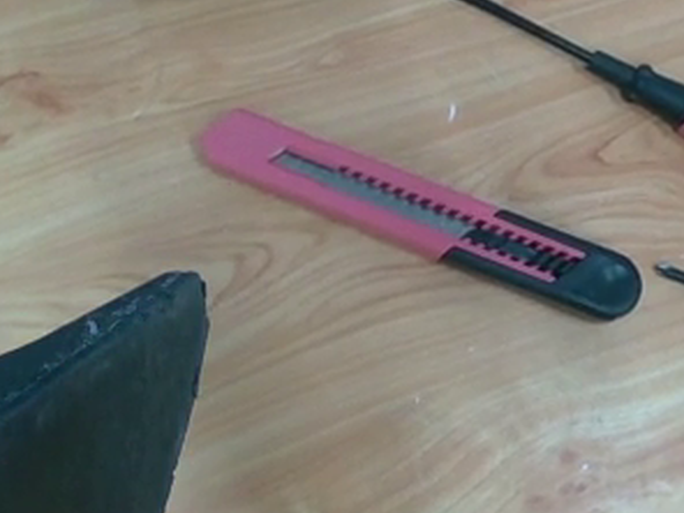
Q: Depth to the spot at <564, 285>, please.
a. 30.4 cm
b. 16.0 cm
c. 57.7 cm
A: a
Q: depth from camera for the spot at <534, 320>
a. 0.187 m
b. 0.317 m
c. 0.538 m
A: b
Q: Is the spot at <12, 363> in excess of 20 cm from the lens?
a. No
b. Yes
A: a
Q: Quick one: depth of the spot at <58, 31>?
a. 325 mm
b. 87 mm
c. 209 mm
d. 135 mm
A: a
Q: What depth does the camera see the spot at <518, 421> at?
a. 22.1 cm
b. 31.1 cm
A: b
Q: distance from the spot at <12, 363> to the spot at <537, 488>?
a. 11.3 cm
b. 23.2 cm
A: b
